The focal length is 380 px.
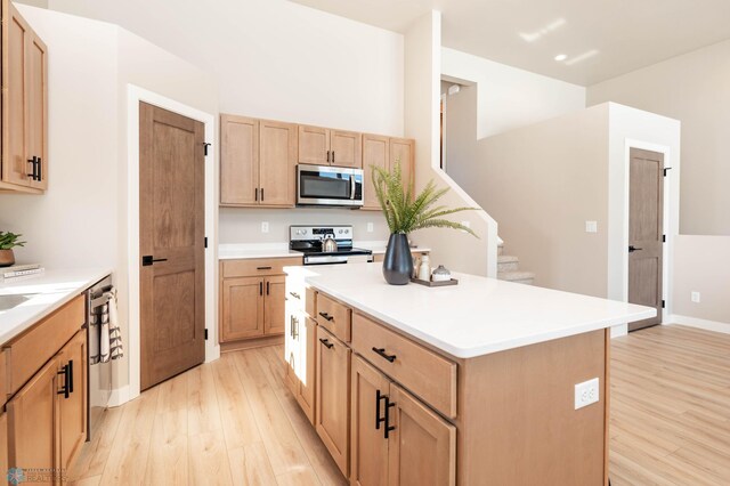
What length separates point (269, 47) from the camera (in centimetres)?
427

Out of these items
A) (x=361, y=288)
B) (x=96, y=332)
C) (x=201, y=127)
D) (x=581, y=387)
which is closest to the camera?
(x=581, y=387)

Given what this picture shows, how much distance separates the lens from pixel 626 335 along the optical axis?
4.20m

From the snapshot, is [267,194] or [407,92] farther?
[407,92]

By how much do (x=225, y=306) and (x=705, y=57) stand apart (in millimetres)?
6890

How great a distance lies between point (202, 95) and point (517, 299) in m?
2.97

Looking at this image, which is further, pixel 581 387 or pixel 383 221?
pixel 383 221

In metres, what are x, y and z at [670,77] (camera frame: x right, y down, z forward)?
(4.46, -2.43, 5.53)

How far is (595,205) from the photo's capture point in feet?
14.0

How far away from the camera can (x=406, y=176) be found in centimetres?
478

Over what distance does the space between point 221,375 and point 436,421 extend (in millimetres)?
2422

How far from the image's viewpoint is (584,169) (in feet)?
14.3

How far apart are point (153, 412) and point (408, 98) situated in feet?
14.4

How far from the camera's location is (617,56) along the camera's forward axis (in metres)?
5.58

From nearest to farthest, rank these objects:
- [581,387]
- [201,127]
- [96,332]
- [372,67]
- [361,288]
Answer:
[581,387] < [361,288] < [96,332] < [201,127] < [372,67]

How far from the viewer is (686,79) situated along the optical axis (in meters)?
5.35

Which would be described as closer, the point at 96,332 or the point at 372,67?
the point at 96,332

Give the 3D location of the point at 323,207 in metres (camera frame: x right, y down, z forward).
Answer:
(-0.48, -0.41, 4.32)

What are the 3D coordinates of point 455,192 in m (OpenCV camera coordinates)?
(0.98, -0.55, 4.08)

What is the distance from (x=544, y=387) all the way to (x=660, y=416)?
1911 millimetres

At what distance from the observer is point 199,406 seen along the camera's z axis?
2.48 m

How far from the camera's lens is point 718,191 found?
5000 millimetres

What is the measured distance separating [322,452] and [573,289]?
3791 mm
